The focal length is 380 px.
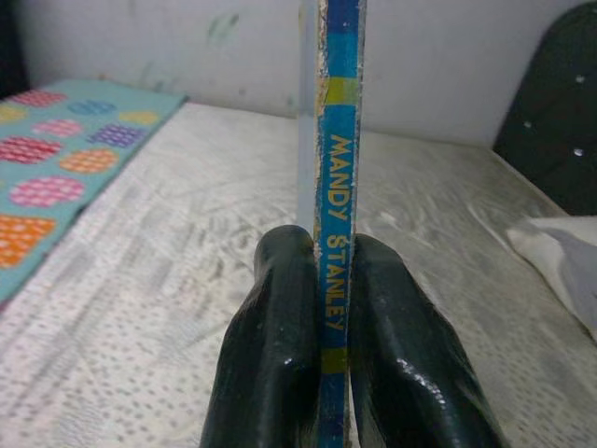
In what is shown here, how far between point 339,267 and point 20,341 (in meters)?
0.58

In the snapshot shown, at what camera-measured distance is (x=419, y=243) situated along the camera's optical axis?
0.87 meters

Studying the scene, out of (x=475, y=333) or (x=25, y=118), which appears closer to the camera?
(x=475, y=333)

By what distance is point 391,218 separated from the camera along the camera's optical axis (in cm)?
94.1

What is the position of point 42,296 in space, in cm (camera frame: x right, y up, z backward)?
(-39.1, -11.1, -56.6)

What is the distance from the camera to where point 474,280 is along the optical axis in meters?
0.79

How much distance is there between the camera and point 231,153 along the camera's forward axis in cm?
110.3

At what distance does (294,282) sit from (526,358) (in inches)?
27.45

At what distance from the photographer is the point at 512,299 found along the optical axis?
2.495ft

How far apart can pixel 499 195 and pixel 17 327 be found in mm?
1227

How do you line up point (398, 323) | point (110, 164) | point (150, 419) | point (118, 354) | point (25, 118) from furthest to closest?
1. point (25, 118)
2. point (110, 164)
3. point (118, 354)
4. point (150, 419)
5. point (398, 323)

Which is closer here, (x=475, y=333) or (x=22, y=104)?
(x=475, y=333)

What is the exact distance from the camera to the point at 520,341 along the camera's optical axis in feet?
2.16

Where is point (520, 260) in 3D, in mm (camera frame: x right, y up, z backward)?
(512, -91, -893)

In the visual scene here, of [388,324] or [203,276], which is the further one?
[203,276]

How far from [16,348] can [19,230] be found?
27.8cm

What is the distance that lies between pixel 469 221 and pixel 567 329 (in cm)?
35.7

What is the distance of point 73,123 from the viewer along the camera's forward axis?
1078mm

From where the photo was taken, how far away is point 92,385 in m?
0.46

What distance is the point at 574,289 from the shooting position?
73.7 centimetres

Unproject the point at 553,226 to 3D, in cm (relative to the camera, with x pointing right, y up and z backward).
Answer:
(55.4, -0.9, -84.0)

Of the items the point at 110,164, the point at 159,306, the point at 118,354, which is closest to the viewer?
the point at 118,354

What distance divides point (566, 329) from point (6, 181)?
116.0 centimetres
